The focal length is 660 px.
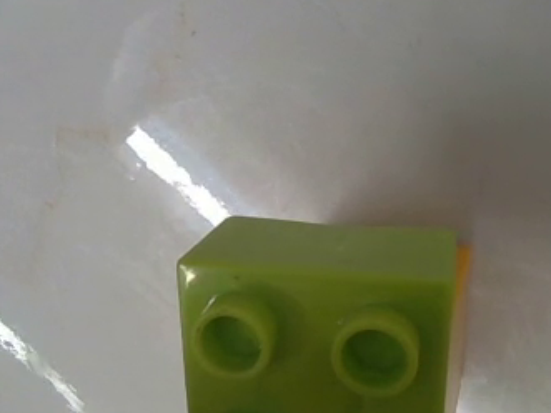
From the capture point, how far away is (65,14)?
0.14 m

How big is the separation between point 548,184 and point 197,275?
7.5 centimetres

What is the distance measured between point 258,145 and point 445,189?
3.8cm

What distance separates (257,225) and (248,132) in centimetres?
4.8

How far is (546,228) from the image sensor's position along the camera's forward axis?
0.400 ft

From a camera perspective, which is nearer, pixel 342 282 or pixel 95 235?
pixel 342 282

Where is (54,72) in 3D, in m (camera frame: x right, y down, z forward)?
(-0.047, -0.029, 0.145)

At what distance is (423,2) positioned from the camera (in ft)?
0.39

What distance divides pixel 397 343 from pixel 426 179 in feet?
0.20

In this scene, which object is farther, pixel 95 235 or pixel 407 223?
pixel 95 235

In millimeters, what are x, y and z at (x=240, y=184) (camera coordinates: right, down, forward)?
(-7, -5, 139)

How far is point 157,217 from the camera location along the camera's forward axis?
0.482ft

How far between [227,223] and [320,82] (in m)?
0.05

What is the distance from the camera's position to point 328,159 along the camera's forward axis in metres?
0.13

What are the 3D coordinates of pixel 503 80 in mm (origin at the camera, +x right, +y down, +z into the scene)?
(41, -23, 117)

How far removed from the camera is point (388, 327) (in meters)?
0.07

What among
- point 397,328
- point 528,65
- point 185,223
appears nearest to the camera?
point 397,328

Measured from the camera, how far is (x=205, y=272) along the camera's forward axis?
0.08m

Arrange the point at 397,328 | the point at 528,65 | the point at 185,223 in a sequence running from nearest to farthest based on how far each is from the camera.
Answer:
the point at 397,328
the point at 528,65
the point at 185,223

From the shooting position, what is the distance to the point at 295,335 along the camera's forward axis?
7.5 cm

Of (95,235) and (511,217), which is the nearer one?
(511,217)

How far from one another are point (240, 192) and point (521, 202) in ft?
0.19

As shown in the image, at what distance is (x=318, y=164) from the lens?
0.13m
